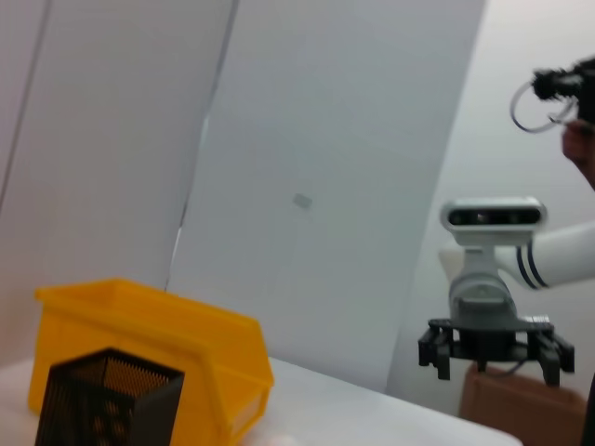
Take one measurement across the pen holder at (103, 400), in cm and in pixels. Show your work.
Real size ≈ 9.8 cm
Edge pixels: (44, 397), (179, 397)
Apparent size = 179 - 44 = 135 px
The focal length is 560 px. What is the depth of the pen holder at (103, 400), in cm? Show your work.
Distance from the camera = focal length * real size / apparent size = 560 * 9.8 / 135 = 40.7 cm
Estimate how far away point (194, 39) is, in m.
0.928
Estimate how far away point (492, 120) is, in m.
2.599
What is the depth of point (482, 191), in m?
2.630
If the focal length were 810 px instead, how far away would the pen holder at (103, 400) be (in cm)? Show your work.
Distance from the camera = focal length * real size / apparent size = 810 * 9.8 / 135 = 58.8 cm
